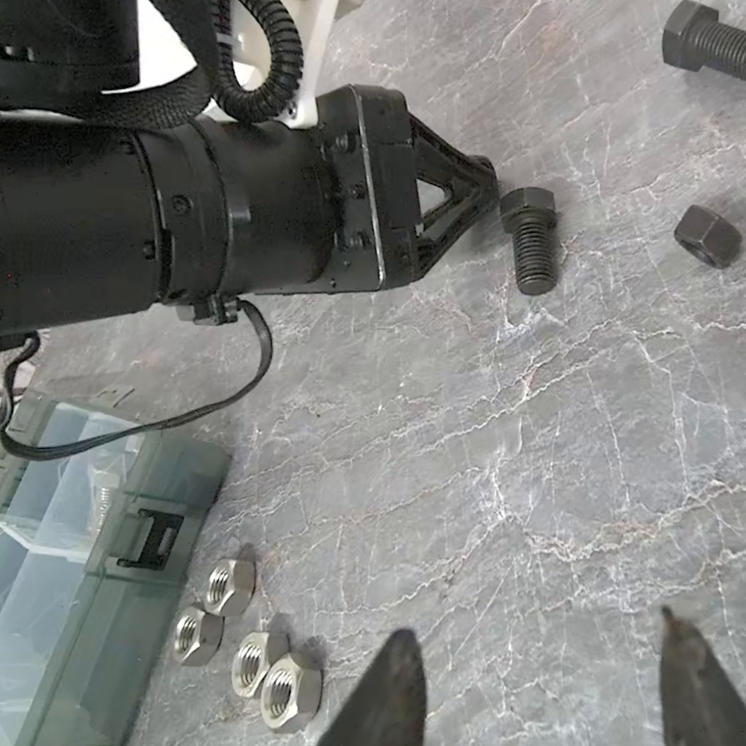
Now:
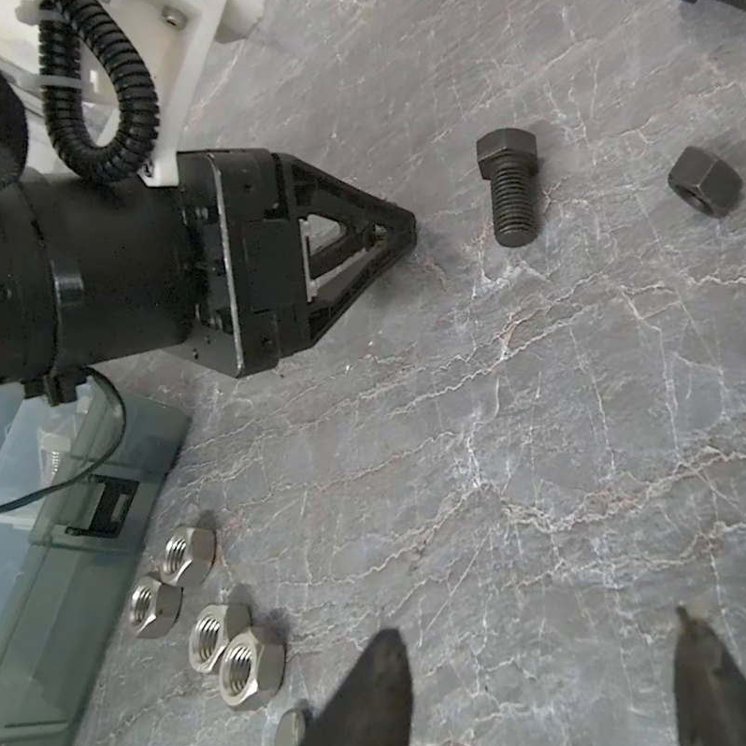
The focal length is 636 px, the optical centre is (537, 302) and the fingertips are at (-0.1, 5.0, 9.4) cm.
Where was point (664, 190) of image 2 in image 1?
[671, 243]
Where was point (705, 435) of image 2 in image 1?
[711, 469]
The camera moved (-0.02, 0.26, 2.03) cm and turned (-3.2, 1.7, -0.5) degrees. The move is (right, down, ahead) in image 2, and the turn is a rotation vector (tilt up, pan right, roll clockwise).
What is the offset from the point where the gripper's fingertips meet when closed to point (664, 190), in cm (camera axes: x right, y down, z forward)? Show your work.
In image 1: (671, 243)
Lens distortion: small, but non-square pixels can throw off triangulation
Depth by eye ≈ 22.2 cm
Right of the camera ≈ 4.4 cm
Down from the camera ≈ -3.6 cm
From the fingertips = (right, down, depth) - fingertips = (4.4, -3.6, 22.2) - (-0.1, 5.0, 9.4) = (4.5, -8.6, 12.8) cm
Is that point where the fingertips would close? no
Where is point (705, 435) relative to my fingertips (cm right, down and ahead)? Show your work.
In image 1: (711, 469)
Lens distortion: small
With the camera's turn undone = (711, 469) rotated by (3.2, -1.7, 0.5) degrees = (687, 432)
Parallax in x = 687 - 705 = -18 px
Pixels from centre = 687 - 537 = 150 px
Depth = (focal length * move right - pixels from centre * move ahead) / parallax = (636 * (-0.02) - 150 * 2.03) / (-18) = (-12.72 - 304.5) / (-18) = -317.22 / (-18) = 17.6 cm
Right of the camera ≈ 4.6 cm
Down from the camera ≈ 3.4 cm
From the fingertips = (right, down, depth) - fingertips = (4.6, 3.4, 17.6) - (-0.1, 5.0, 9.4) = (4.7, -1.6, 8.2) cm
Is that point where the fingertips would close? no
